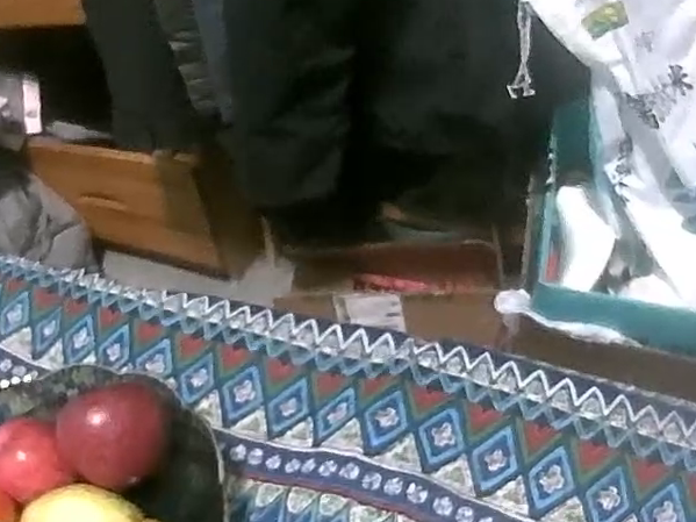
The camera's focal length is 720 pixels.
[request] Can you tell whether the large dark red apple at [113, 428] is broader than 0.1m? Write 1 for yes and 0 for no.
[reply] 0
